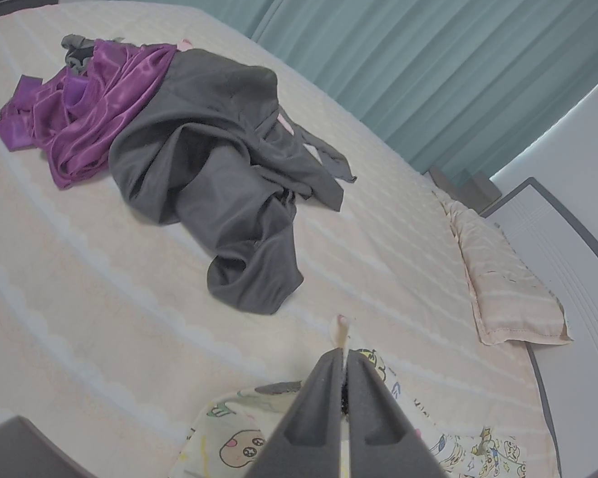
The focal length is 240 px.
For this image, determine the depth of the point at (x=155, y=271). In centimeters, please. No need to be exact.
21 cm.
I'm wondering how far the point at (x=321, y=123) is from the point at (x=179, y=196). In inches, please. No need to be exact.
22 in.
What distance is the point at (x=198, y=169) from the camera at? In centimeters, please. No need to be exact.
24 cm.
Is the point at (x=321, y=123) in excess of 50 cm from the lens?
Yes.
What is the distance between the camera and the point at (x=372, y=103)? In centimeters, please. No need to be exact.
121 cm.
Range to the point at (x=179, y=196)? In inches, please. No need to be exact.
10 in.
